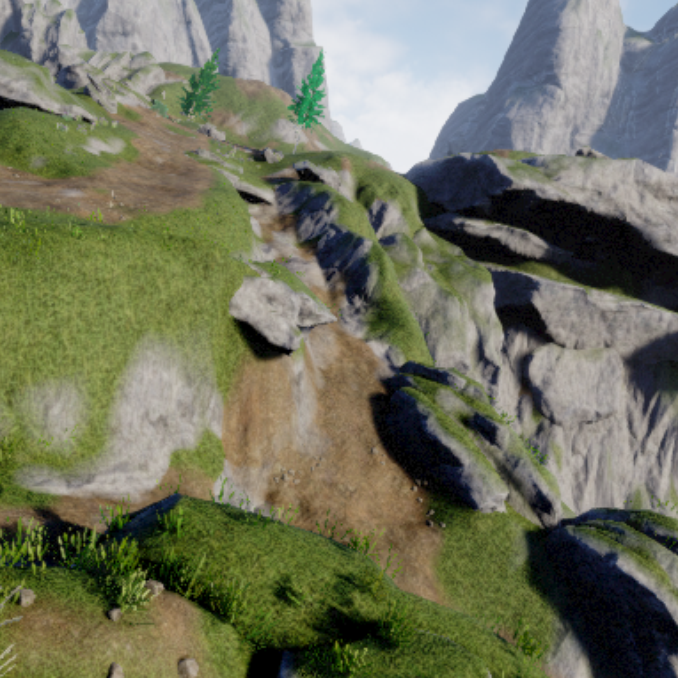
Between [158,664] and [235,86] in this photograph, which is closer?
[158,664]

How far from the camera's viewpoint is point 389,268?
35.9 meters

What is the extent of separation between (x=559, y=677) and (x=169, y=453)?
15079 mm

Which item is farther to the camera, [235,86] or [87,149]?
[235,86]

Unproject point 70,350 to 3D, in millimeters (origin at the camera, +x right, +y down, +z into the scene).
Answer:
(-8440, 348, 16810)

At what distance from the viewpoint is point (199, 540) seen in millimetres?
10540

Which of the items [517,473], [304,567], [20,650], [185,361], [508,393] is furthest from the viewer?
[508,393]

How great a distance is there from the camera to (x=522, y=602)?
846 inches

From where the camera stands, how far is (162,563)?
32.8 feet

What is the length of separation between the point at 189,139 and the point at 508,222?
1266 inches

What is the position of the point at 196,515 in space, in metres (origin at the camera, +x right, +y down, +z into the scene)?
(-2.83, 3.43, 10.89)

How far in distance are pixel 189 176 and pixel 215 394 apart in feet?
68.8

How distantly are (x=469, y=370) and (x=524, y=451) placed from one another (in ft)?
63.5

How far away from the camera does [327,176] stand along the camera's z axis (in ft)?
164

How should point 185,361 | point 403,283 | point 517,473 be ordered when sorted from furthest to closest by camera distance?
point 403,283, point 517,473, point 185,361

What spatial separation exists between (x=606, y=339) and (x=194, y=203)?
145 feet

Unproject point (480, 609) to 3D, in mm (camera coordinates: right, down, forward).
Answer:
(4766, 9431, 21019)

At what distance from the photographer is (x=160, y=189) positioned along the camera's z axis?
101 feet

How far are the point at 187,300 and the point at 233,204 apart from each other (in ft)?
45.4

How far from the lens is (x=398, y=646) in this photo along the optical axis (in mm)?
9986

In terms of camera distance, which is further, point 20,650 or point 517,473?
point 517,473

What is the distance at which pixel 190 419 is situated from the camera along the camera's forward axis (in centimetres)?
1977

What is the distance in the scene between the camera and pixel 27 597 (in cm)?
724
